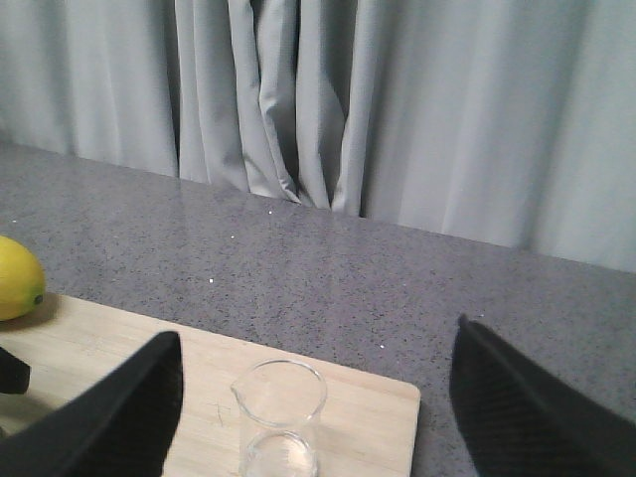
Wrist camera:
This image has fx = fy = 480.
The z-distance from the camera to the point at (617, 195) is 56 centimetres.
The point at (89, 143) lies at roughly 79 centimetres from the camera.
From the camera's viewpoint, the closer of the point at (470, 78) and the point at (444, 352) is the point at (444, 352).
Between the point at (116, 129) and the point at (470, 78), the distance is 52 centimetres.
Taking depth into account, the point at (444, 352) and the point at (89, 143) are 66 centimetres apart.
